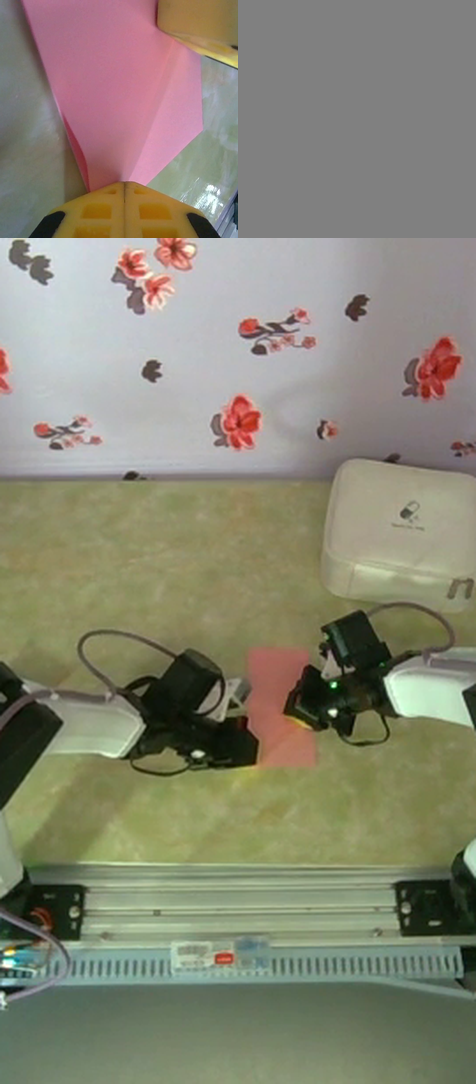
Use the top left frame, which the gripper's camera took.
- Along the viewing direction, how far away is the paper at (127, 99)? Give it in mm. Return JSON.
- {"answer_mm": 87}
- How far is the point at (212, 175) away from the paper at (127, 99)? Give it in mm. Return JSON.
- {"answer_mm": 144}
- For this image, is the point at (87, 107) less than 100 millimeters away from the camera? Return JSON.
- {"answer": true}
- The point at (210, 162) — depth? Give it in mm. Return JSON.
- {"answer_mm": 172}
